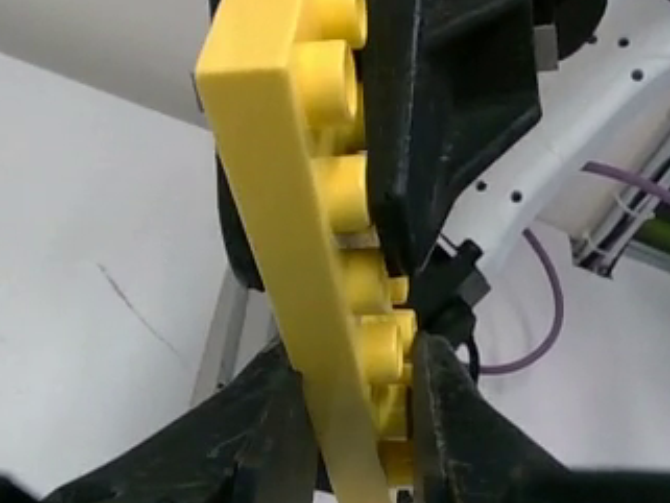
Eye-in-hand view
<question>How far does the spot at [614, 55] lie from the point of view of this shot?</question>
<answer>approx. 47.6 centimetres</answer>
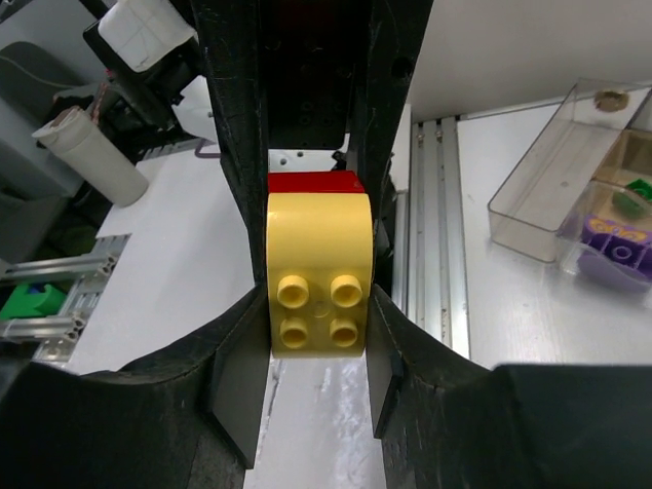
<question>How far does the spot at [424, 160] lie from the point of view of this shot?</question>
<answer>approx. 61.0 centimetres</answer>
